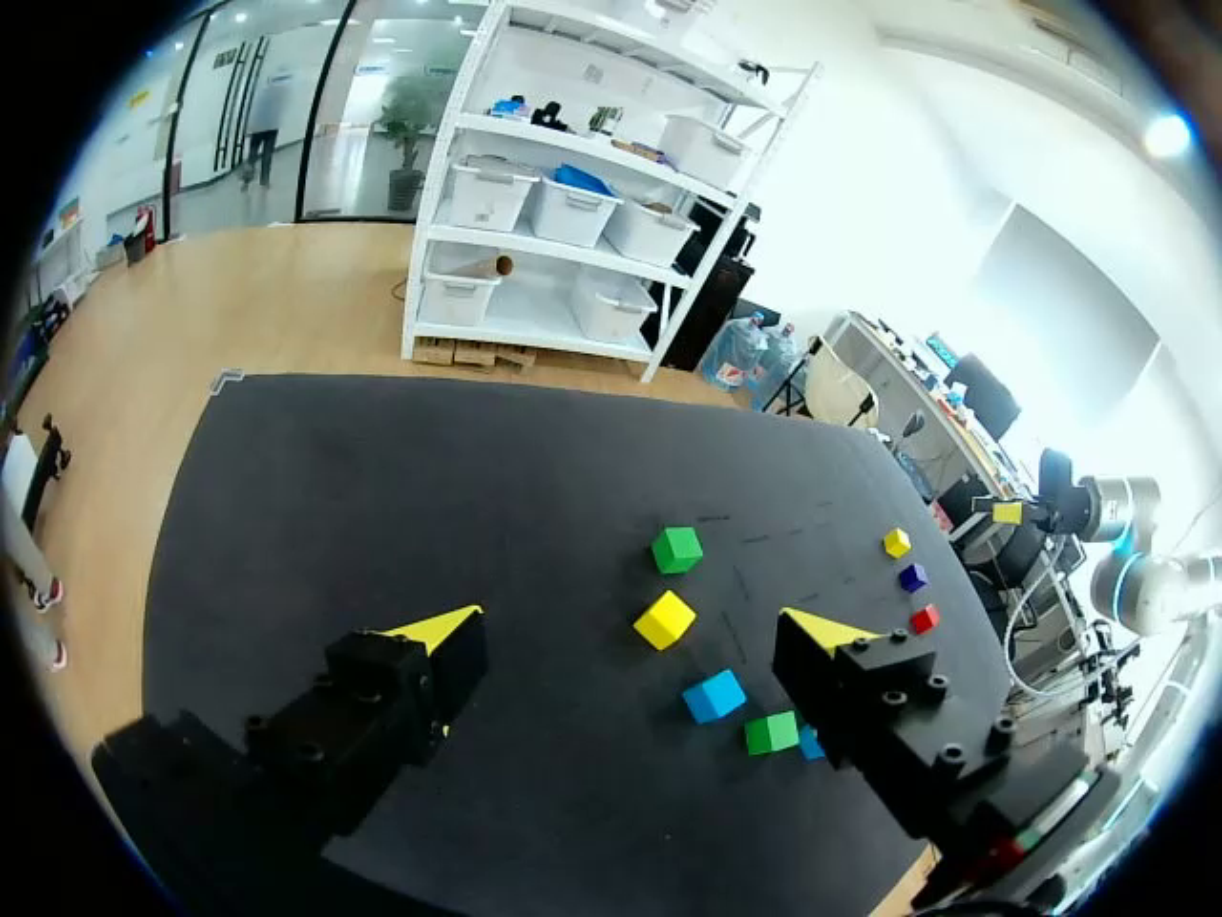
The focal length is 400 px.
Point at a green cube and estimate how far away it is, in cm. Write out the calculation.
Pixel: (676, 549)
Edges: (653, 550), (701, 550)
Apparent size = 701 - 653 = 48 px
Physical size ~ 4.1 cm
Depth = focal length * physical size / apparent size = 400 * 4.1 / 48 = 34.2 cm
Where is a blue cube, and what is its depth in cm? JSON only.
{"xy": [718, 696], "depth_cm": 25.1}
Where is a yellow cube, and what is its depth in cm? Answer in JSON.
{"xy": [669, 616], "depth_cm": 28.2}
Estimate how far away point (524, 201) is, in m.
1.21
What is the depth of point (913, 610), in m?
0.46
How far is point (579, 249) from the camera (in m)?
1.28
